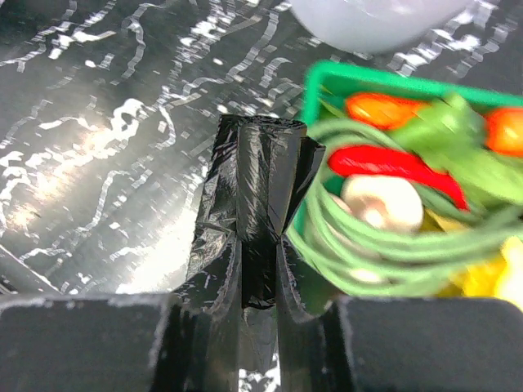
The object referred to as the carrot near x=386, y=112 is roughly 2.6 inches long.
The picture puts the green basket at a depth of 11.8 inches.
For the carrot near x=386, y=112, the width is 1.3 inches.
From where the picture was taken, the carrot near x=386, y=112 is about 12.2 inches away.
